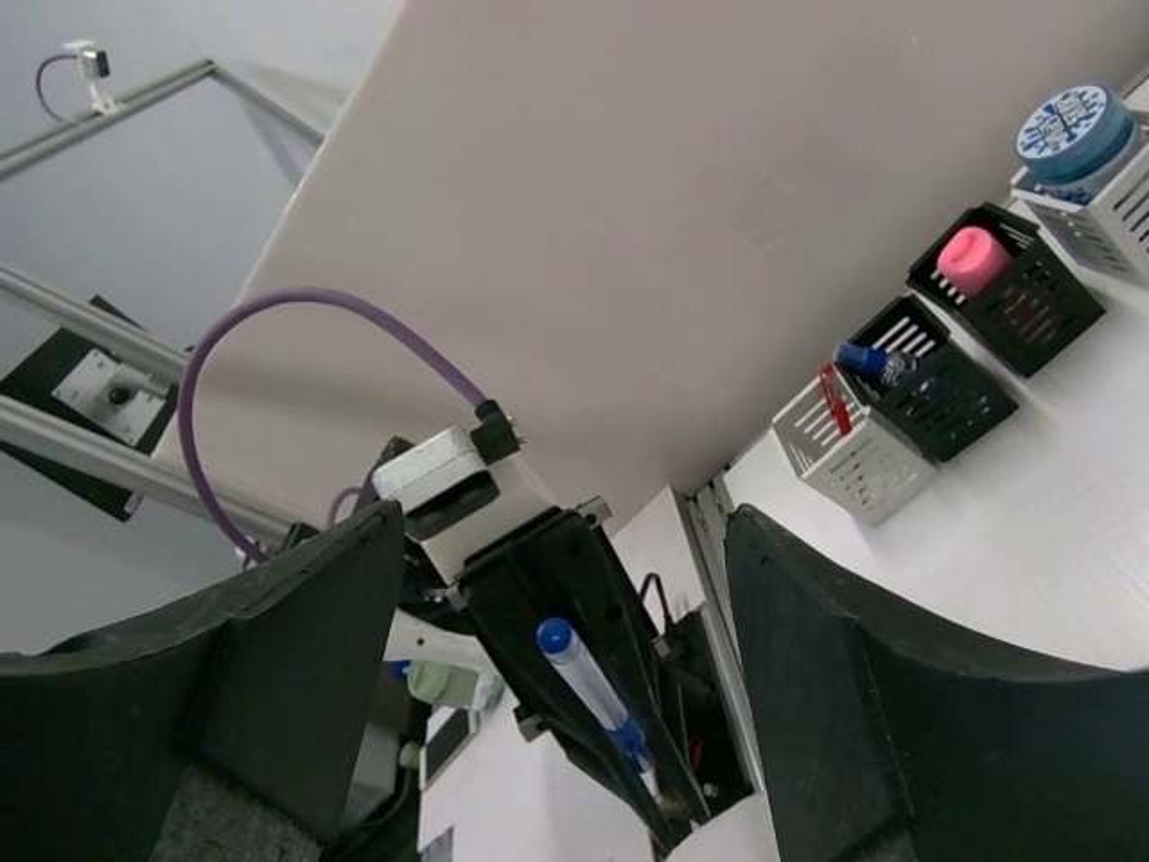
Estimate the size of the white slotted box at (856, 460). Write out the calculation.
Physical span ≈ 13.0 cm
Edge pixels: (795, 399), (901, 506)
Span in pixels = √((901 − 795)² + (506 − 399)²) = 151 px
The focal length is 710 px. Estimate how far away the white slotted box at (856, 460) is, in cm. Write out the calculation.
Depth = focal length × physical span / span in pixels = 710 × 13.0 / 151 = 61.1 cm
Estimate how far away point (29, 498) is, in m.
2.424
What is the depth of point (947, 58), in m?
0.644
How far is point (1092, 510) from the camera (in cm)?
48.7
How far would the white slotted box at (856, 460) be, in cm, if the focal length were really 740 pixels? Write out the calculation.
Depth = focal length × physical span / span in pixels = 740 × 13.0 / 151 = 63.7 cm
